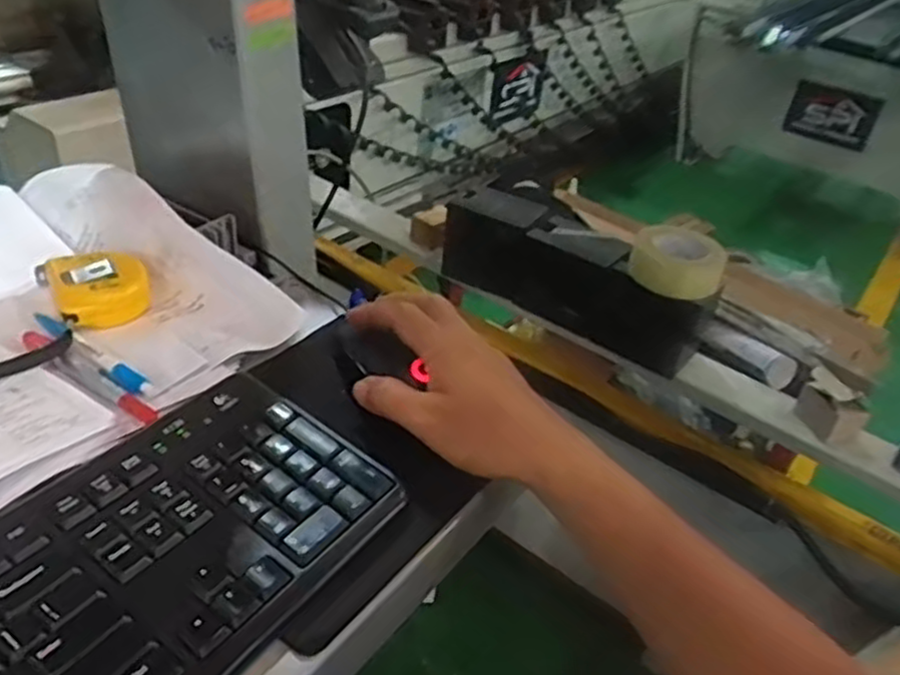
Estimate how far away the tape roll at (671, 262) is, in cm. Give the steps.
Edge pixels: (630, 249), (723, 275)
Physical span across the view ~ 13.4 cm
Apparent span = sqrt((723 - 630)**2 + (275 - 249)**2) = 97 px
Focal length ~ 740 px
Distance from the camera = focal length * physical span / apparent span = 740 * 13.4 / 97 = 102.2 cm
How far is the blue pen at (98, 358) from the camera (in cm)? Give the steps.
Edge pixels: (33, 314), (146, 390)
Physical span across the view ~ 8.9 cm
Apparent span = sqrt((146 - 33)**2 + (390 - 314)**2) = 136 px
Distance from the camera = focal length * physical span / apparent span = 740 * 8.9 / 136 = 48.4 cm
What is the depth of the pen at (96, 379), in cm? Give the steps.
Edge pixels: (24, 333), (154, 422)
Physical span across the view ~ 10.0 cm
Apparent span = sqrt((154 - 24)**2 + (422 - 333)**2) = 158 px
Distance from the camera = focal length * physical span / apparent span = 740 * 10.0 / 158 = 46.8 cm
